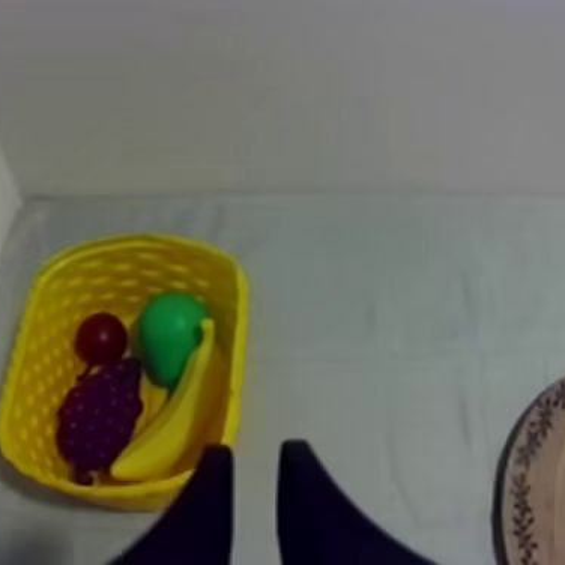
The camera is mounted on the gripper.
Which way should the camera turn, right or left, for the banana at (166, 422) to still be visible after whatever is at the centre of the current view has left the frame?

Left.

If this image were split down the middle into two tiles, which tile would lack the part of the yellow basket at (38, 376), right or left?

Right.

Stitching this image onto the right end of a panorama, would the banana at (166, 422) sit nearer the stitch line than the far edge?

Yes.

